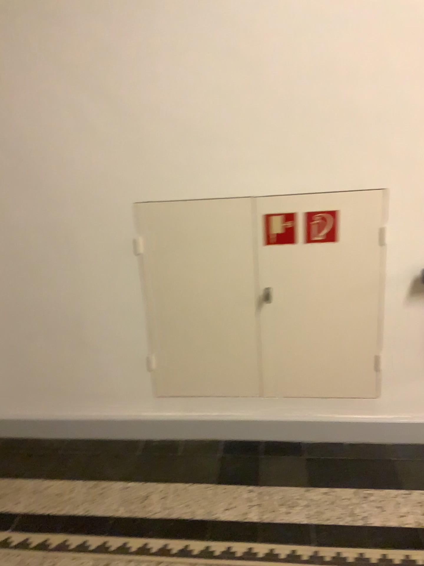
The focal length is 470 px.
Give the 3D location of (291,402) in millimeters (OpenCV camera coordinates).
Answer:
(395, 616, 2320)

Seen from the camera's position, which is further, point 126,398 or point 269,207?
point 126,398

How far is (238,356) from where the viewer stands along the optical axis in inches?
89.4

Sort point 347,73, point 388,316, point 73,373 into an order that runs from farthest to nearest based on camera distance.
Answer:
point 73,373, point 388,316, point 347,73

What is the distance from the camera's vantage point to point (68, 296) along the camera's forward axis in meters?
2.25

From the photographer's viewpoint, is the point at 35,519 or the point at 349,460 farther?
the point at 349,460

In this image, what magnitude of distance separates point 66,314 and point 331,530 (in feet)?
4.85

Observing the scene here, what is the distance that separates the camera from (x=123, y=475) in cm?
218

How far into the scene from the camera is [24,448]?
2.42 m

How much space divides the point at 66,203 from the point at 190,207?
56 cm

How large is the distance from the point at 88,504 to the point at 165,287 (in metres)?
0.99

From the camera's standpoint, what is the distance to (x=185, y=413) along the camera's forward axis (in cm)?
237

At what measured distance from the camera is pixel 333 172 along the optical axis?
78.7 inches

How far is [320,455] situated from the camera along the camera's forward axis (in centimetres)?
223

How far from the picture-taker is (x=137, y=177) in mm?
2072

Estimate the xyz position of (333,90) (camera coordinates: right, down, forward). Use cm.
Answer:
(49, -75, 191)

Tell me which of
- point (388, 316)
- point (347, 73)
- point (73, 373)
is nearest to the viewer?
point (347, 73)

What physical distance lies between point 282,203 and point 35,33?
4.07ft

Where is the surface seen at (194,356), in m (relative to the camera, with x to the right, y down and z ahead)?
(-0.08, 0.38, 2.29)

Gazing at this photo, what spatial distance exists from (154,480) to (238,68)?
181cm

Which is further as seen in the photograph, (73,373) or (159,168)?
(73,373)

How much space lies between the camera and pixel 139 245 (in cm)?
215

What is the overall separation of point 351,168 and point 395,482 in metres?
1.37
